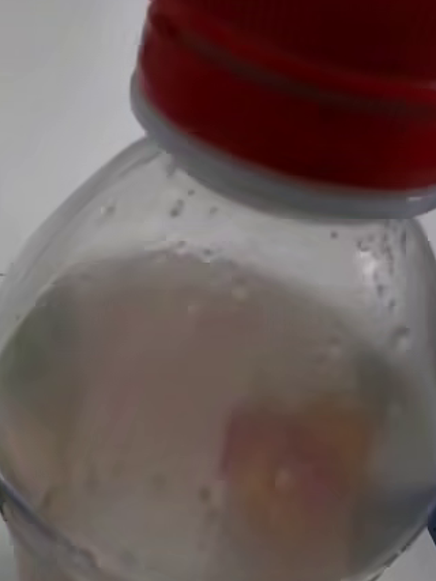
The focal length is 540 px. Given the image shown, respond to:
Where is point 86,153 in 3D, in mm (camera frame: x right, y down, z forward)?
(-97, -102, 397)

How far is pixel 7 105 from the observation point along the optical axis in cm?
43.3

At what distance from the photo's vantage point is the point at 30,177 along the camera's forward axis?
1.195ft

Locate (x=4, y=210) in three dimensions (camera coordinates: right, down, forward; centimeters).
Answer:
(-13.4, -5.0, 33.4)

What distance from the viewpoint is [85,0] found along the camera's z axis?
64.6cm

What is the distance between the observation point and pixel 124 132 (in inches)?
16.86

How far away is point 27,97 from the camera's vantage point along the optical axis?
448 mm

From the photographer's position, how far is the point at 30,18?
57.9 centimetres

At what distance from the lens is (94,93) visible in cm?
47.3

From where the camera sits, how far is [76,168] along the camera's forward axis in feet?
1.25

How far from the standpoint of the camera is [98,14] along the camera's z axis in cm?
61.7
